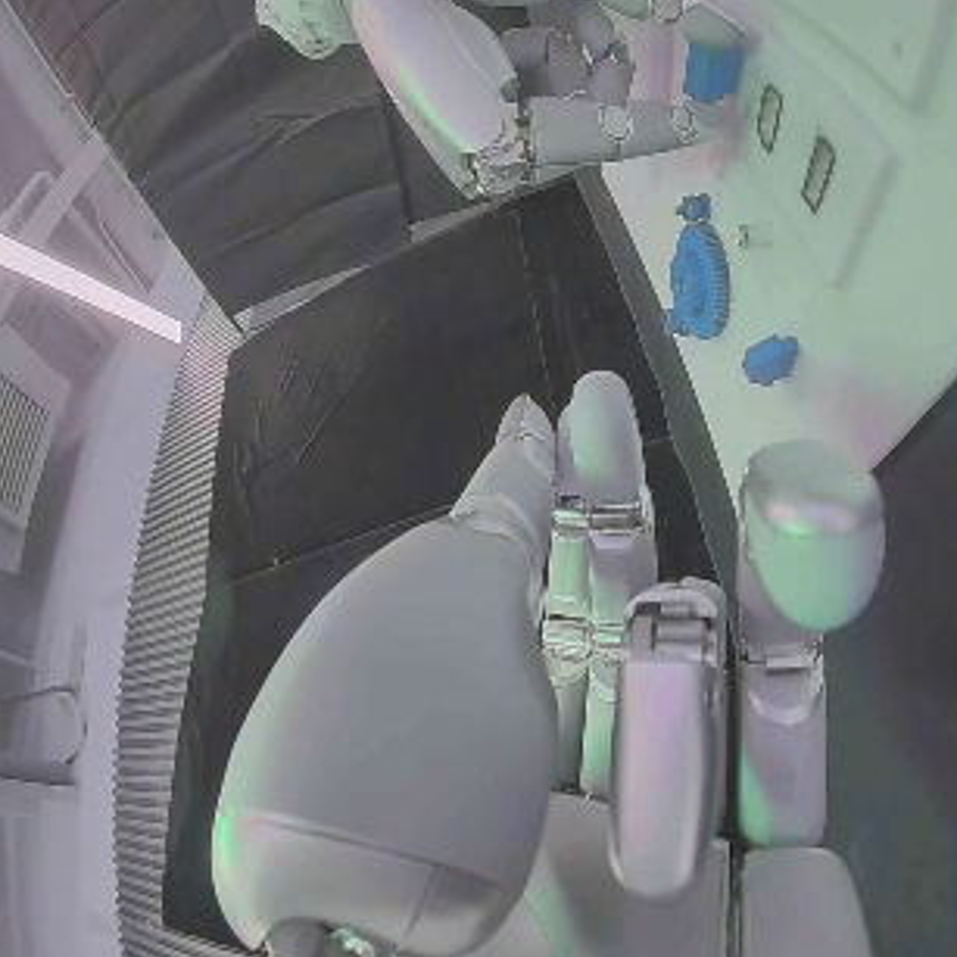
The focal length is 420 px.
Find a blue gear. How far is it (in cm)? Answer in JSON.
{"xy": [699, 269], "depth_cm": 22.0}
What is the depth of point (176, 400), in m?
1.588
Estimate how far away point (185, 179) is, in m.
0.893
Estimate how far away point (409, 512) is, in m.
0.928
